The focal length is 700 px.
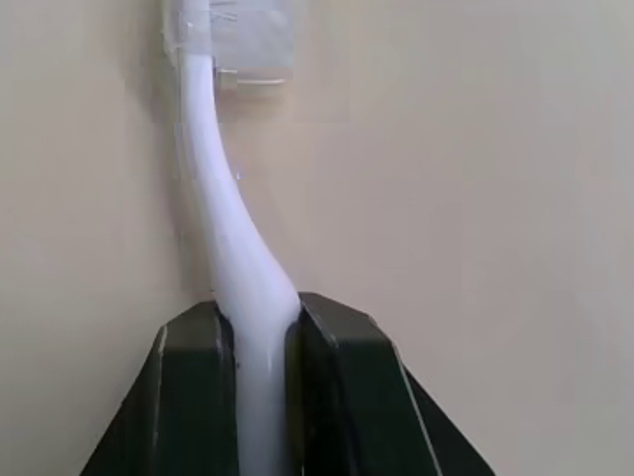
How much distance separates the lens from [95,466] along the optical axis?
6.2 cm

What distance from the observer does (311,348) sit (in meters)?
0.08

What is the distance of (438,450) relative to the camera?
0.214ft

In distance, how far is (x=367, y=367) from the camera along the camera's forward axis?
0.07 meters

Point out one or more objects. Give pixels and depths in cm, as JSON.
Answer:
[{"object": "toothbrush", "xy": [232, 209], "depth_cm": 9.6}]

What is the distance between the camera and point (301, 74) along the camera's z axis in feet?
0.43

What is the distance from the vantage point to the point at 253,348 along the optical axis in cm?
8.3

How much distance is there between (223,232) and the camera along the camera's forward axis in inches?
3.69

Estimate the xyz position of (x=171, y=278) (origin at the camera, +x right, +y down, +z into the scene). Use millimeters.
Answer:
(-23, 6, 109)

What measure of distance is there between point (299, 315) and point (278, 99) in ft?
0.18

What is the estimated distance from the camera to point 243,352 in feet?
0.27

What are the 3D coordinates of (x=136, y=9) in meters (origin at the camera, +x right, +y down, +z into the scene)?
(-0.034, -0.043, 0.130)

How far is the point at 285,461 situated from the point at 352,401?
0.054 ft
